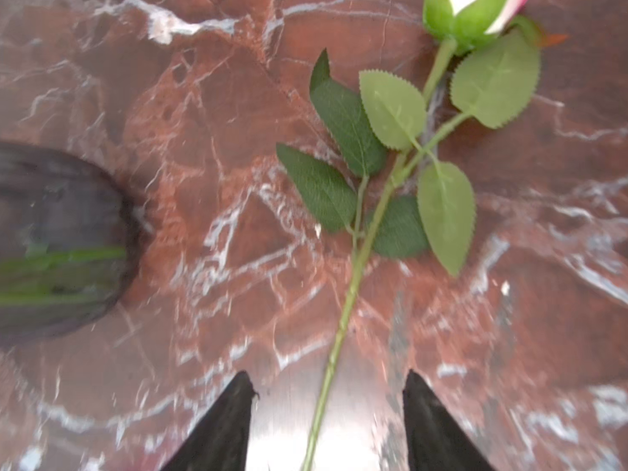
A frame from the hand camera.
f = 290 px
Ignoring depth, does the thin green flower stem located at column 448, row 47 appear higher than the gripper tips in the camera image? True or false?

True.

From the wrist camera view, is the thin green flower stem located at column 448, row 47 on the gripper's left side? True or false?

false

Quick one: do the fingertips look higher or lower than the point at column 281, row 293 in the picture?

In the picture, the fingertips appear lower than the point at column 281, row 293.

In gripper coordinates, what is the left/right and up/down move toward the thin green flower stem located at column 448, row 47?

The gripper should go 0.059 metres to the right and 0.097 metres up.

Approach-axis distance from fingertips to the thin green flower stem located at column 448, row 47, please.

About 0.097 metres along the axis.

